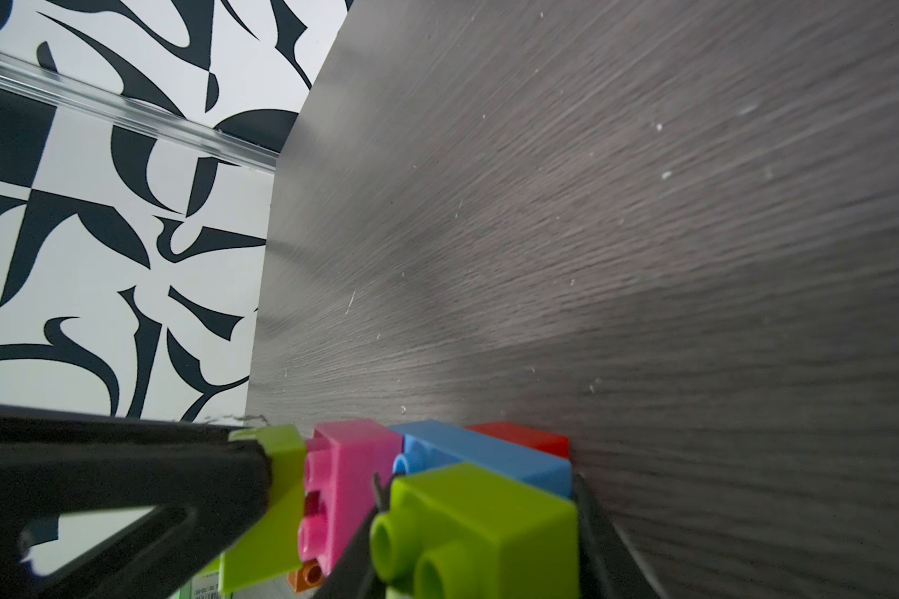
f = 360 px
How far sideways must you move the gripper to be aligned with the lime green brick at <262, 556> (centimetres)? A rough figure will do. Left 6 cm.
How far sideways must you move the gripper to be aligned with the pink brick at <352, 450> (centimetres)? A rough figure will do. Left 4 cm.
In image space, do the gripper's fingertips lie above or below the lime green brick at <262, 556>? Above.
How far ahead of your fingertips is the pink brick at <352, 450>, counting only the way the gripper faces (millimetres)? About 6 mm.
